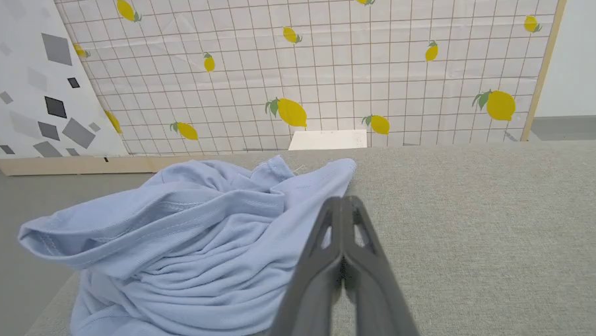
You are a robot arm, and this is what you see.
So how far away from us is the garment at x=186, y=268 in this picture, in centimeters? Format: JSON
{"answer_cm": 22.9}
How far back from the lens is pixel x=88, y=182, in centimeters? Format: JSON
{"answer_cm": 110.0}
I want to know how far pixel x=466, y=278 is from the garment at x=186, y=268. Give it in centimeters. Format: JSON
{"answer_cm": 20.3}
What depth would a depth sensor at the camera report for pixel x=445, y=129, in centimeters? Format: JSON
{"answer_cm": 84.6}
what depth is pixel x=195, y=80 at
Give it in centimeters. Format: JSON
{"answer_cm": 88.4}
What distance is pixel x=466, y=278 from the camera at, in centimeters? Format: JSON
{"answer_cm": 22.8}
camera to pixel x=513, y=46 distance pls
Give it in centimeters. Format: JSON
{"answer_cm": 71.2}
